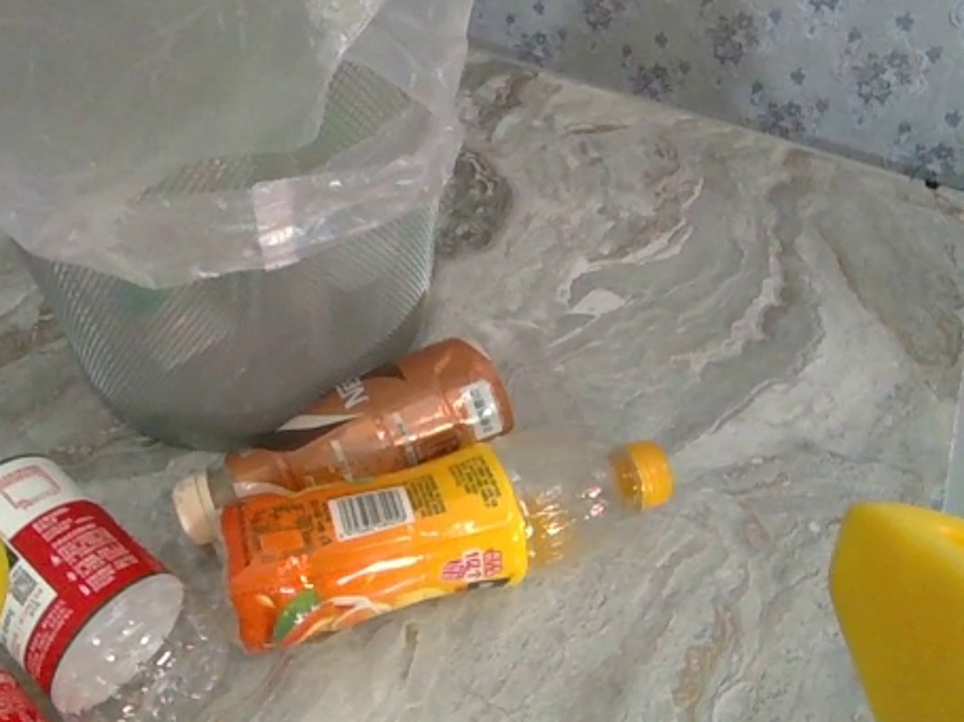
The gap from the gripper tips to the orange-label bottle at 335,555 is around 10.3 inches.
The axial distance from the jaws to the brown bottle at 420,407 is 9.8 inches.
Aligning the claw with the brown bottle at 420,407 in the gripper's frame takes 0.1 inches right and 6.6 inches down.
